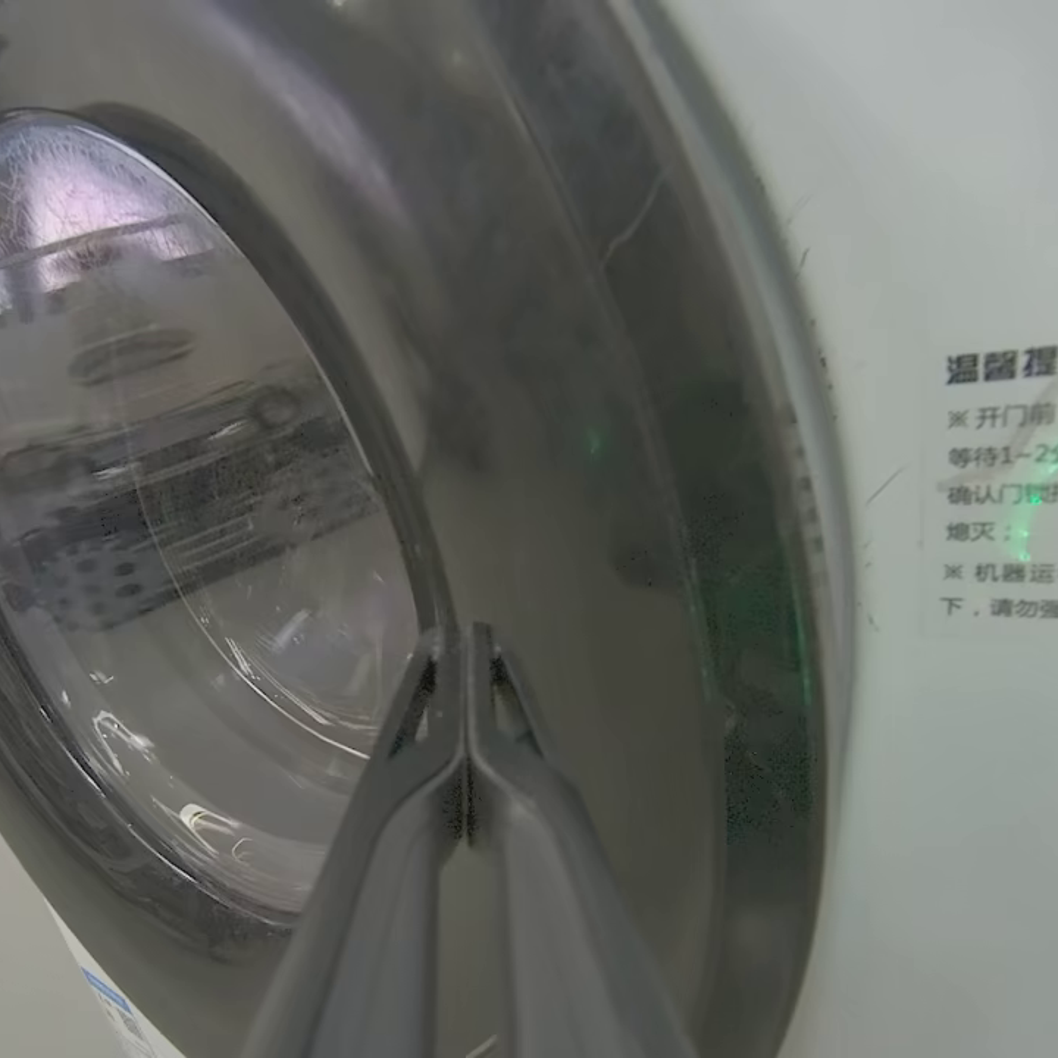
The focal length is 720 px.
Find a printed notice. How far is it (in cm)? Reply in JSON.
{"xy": [1046, 457], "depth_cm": 11.4}
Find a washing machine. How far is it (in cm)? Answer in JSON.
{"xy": [916, 406], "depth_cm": 13.1}
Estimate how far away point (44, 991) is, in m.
0.74
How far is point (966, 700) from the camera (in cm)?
14.0
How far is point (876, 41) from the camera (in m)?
0.11
